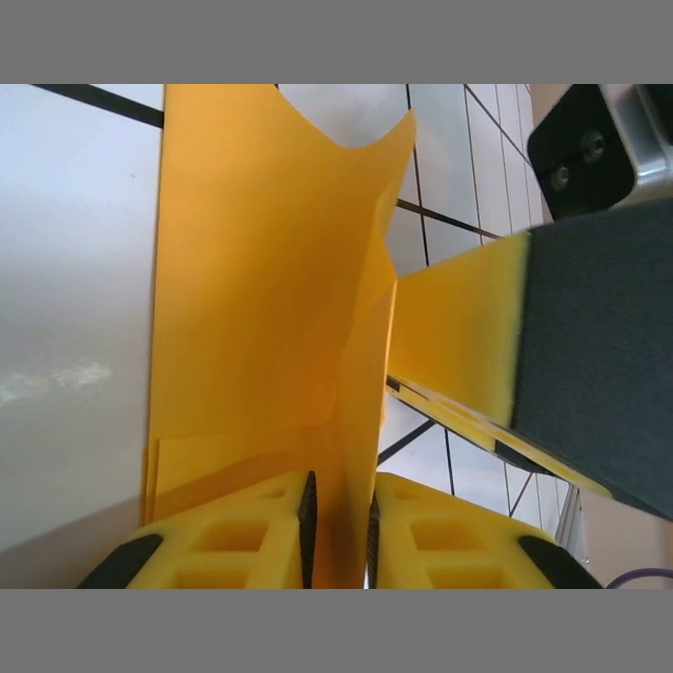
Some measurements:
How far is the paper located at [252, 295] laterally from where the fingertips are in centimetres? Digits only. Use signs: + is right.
-2.3

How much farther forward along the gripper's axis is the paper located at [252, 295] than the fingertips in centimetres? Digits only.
3.3

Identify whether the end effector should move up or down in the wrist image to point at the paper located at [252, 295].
up

